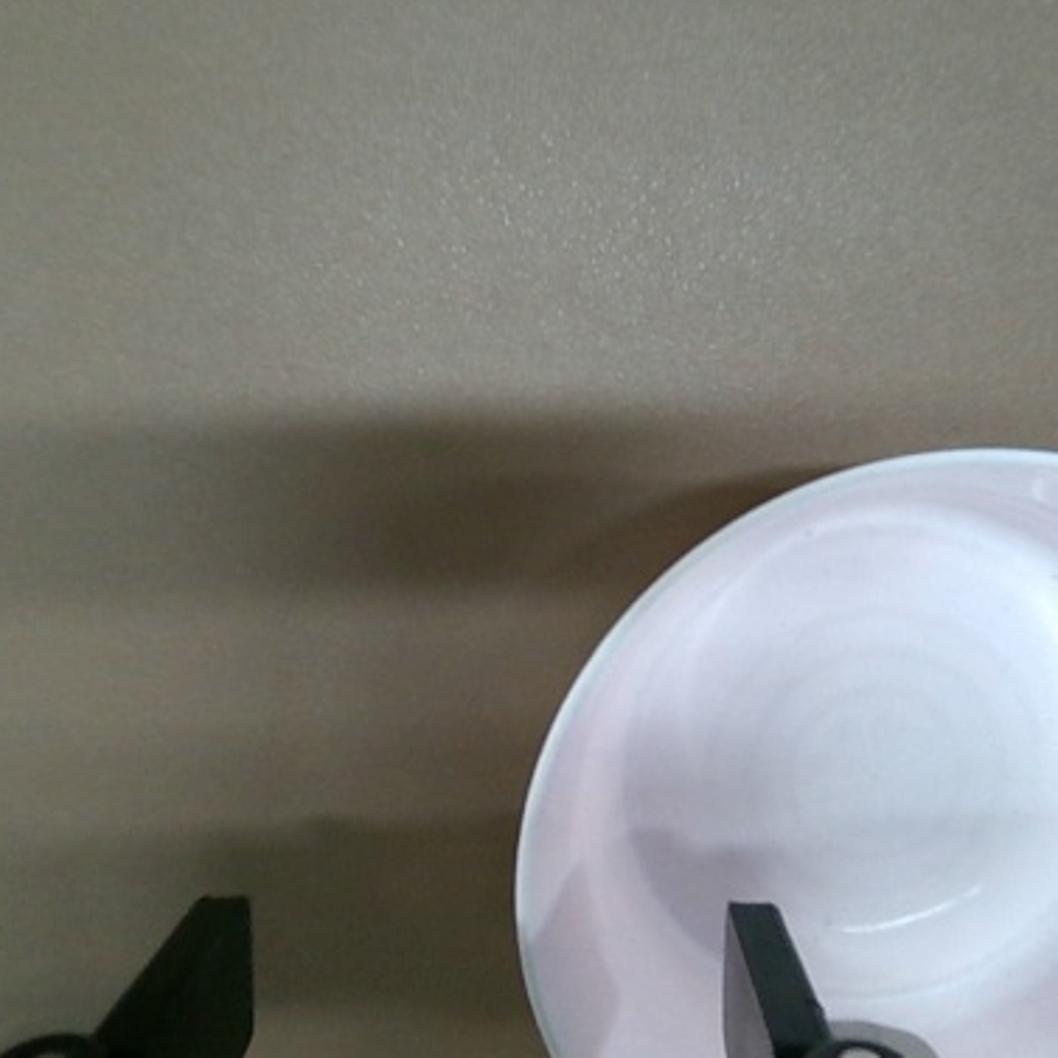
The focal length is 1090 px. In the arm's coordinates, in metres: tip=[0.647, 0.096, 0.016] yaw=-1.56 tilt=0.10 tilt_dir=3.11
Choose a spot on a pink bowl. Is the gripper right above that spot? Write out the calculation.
Pink bowl: pixel (997, 773)
Going straight down, the gripper lands at: (497, 864)
Offset right in the picture: about 0.084 m
Offset up in the picture: about 0.016 m
Picture right, in the arm's axes = (cos(yaw), sin(yaw)) = (cos(-1.56), sin(-1.56)) = (0.011, -1.000)
Picture up, in the arm's axes = (-sin(yaw), cos(yaw)) = (1.000, 0.011)
Move = offset right * picture right + offset up * picture up = 0.084 * (0.011, -1.000) + 0.016 * (1.000, 0.011) = (0.017, -0.084) m
Goal = tip + move = (0.647, 0.096) + (0.017, -0.084) = (0.664, 0.012) m
Distance to move = sqrt(0.017^2 + (-0.084)^2) = 0.086 m
Lined up (within 0.02 m)? 0.086 >= 0.02, so no
